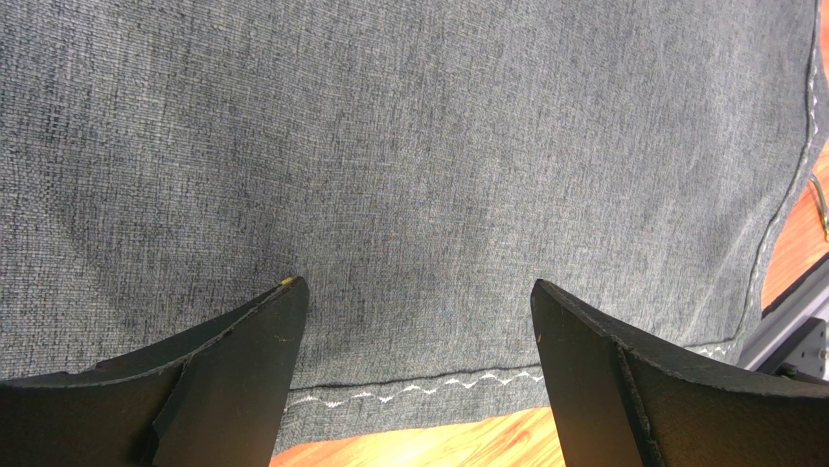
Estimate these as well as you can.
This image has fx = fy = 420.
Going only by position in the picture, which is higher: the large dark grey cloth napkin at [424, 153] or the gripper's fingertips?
The large dark grey cloth napkin at [424, 153].
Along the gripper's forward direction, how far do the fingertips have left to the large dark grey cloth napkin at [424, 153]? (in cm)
5.6
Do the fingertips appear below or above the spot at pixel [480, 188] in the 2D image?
Below.
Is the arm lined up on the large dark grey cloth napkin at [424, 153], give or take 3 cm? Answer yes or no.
Yes.
